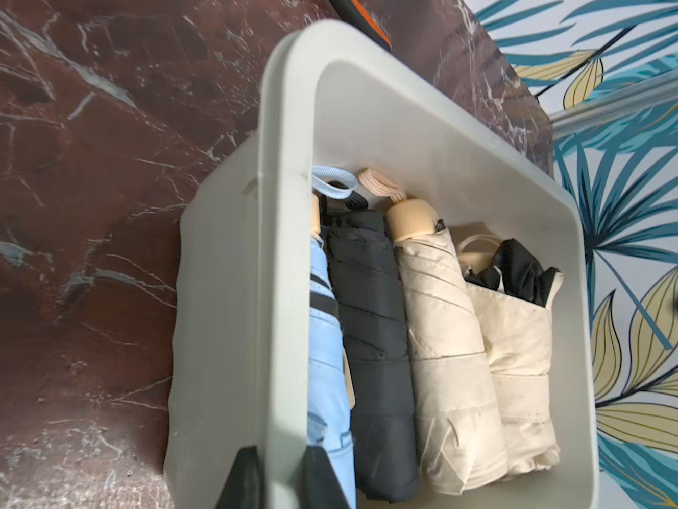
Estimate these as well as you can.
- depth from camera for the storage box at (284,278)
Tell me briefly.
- That's 9.1 centimeters.
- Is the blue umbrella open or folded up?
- Folded up
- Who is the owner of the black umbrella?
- Can't tell from the photo
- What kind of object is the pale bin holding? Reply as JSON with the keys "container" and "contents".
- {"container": "pale bin", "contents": "umbrellas"}
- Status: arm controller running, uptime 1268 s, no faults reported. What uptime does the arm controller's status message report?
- The reported uptime is 1268 s.
